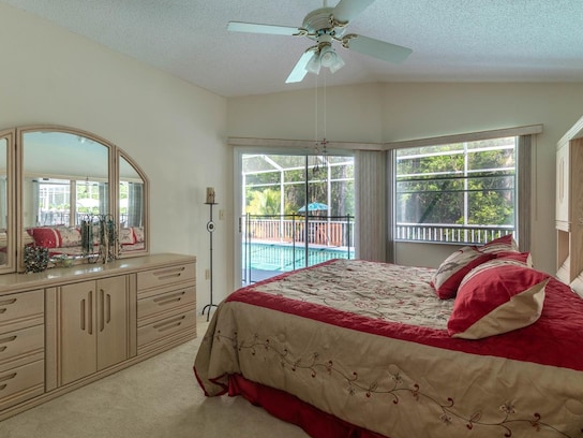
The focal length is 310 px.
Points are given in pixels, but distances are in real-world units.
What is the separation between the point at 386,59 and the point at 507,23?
92cm

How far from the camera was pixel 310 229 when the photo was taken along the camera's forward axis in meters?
4.15

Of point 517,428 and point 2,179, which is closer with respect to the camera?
point 517,428

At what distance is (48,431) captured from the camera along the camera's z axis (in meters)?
1.58

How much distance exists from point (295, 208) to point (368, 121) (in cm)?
147

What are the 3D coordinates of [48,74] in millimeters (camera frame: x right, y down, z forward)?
(-1860, -1103, 2263)

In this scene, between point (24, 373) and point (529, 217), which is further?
point (529, 217)

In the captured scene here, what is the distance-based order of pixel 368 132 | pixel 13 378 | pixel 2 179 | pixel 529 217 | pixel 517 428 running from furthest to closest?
pixel 368 132 > pixel 529 217 > pixel 2 179 > pixel 13 378 > pixel 517 428

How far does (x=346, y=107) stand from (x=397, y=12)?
1748 millimetres

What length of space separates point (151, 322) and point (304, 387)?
1.51m

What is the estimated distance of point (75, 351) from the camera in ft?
6.44

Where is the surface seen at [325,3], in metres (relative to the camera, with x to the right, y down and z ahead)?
(0.22, -1.40, 2.04)

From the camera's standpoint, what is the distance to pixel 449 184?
384 centimetres

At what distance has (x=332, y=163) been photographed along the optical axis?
4.13m

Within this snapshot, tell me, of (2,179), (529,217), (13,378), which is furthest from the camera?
(529,217)

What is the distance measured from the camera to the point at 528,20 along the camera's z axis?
7.26ft

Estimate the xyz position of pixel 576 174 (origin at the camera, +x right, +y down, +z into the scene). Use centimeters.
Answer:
(232, -36, 267)

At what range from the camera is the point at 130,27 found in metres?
2.39

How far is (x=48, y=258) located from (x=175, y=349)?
123 centimetres

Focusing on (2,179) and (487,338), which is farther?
(2,179)

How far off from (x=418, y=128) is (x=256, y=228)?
2.41 m

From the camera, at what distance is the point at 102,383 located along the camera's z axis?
2039 millimetres

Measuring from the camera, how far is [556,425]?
1.08 m
